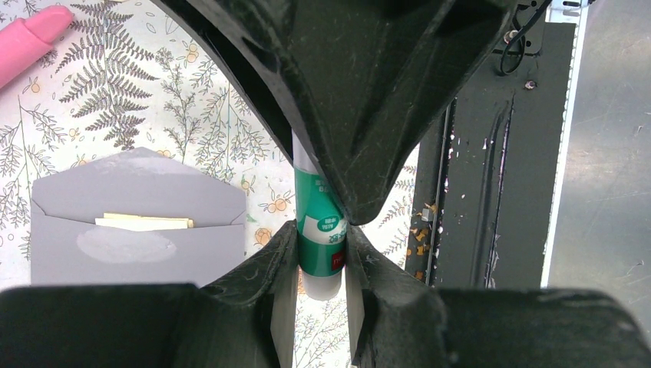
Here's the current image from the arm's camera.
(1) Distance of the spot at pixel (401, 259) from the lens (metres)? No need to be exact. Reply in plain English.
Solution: Approximately 0.36 m.
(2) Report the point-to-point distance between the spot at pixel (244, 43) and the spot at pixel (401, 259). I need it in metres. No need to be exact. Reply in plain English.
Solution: Somewhere around 0.33 m.
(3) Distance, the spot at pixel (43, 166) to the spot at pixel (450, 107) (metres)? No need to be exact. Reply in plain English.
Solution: roughly 0.43 m
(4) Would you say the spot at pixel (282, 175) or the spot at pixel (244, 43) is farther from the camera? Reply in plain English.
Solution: The spot at pixel (282, 175) is further.
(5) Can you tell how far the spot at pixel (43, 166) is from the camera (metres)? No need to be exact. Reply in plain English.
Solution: It's about 0.34 m away.
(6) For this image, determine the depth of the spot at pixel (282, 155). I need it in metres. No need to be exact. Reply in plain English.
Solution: About 0.35 m.
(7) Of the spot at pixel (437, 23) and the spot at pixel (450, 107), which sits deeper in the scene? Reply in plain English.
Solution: The spot at pixel (450, 107).
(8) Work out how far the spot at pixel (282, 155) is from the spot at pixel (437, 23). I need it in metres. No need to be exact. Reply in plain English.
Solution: I'd say 0.28 m.
